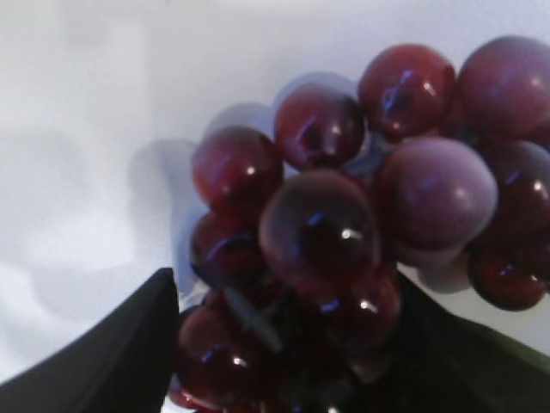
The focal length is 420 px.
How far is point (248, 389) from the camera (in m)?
0.092
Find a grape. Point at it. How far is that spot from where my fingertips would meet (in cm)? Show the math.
Where the fingertips would meet: pixel (272, 279), depth ≈ 12.1 cm
Grape: pixel (320, 124), depth ≈ 9.1 cm
Forward = object depth - fingertip depth = 9.1 - 12.1 = -3.0 cm
Right of the fingertips ≈ 1.1 cm
Down from the fingertips ≈ -4.0 cm
Total distance = √(forward² + right² + down²) = √((-3.0)² + 1.1² + (-4.0)²) = 5.1 cm
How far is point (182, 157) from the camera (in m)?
0.110
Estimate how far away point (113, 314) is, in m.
0.091
